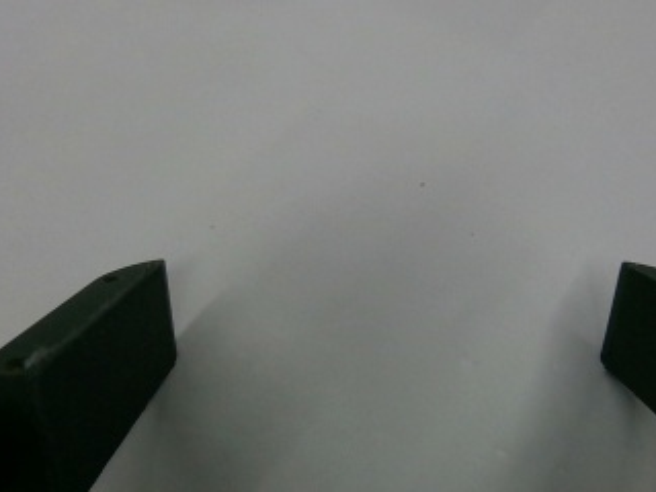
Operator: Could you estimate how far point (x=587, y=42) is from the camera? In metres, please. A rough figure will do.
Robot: about 0.14m
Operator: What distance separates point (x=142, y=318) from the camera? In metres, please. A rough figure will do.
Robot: about 0.08m
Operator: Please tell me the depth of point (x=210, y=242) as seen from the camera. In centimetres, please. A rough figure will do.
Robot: about 11cm
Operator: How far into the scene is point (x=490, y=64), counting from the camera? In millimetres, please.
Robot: about 136mm
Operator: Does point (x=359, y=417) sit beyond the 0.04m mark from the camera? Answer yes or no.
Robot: yes
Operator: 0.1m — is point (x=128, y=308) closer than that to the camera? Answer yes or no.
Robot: yes
